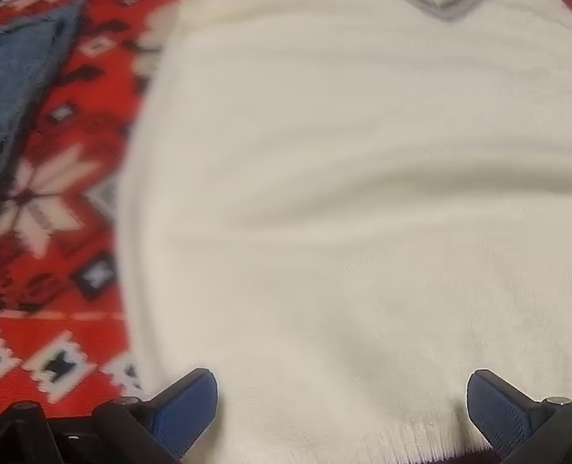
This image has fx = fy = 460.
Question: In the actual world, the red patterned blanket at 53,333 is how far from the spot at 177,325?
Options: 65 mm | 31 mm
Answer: 65 mm

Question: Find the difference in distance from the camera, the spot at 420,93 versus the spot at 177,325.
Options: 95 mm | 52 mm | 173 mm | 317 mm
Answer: 95 mm

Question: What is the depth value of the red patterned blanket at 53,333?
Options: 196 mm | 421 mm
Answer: 196 mm

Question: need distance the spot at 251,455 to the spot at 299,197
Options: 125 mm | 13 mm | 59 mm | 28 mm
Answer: 125 mm

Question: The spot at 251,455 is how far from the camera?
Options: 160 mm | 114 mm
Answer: 160 mm

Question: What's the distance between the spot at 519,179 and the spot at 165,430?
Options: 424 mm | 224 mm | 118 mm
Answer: 224 mm

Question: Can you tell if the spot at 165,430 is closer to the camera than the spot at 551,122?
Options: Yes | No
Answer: Yes

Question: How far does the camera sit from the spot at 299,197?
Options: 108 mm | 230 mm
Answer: 230 mm

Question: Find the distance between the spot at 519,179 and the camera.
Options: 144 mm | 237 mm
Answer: 237 mm

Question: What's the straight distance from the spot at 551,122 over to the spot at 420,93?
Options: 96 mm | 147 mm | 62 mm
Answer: 96 mm

